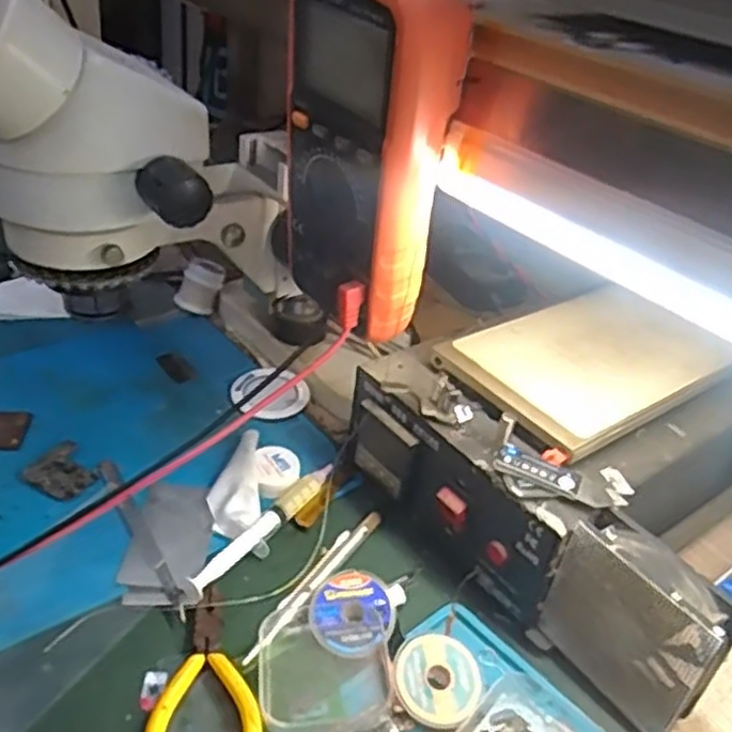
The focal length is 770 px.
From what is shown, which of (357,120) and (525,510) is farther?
(525,510)

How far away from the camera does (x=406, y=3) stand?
29.8cm

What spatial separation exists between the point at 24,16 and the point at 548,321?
1.143 ft

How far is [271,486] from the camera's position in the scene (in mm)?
492

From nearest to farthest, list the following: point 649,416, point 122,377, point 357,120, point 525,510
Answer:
point 357,120 < point 525,510 < point 649,416 < point 122,377

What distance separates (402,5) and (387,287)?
137mm

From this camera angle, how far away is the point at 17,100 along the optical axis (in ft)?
1.17

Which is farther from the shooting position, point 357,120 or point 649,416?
point 649,416

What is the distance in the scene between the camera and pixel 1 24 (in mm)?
334

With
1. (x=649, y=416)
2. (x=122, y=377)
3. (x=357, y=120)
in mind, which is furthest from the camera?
(x=122, y=377)

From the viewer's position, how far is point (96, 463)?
501 millimetres

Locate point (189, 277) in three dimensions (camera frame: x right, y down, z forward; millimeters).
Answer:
(-154, -78, 668)

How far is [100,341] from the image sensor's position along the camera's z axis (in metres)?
0.62

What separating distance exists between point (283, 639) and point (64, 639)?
11.0cm

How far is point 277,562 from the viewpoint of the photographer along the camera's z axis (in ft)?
1.49

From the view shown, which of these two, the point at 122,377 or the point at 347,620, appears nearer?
the point at 347,620

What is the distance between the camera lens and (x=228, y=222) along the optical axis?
1.624 feet

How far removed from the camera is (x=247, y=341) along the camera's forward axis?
65.5 cm

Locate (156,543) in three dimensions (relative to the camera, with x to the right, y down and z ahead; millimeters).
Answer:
(-121, 102, 448)

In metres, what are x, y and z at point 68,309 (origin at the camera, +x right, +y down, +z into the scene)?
(-0.245, -0.047, 0.631)

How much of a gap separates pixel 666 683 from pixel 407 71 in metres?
0.31

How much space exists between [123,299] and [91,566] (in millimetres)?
279

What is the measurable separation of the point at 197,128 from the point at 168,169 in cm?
2.9
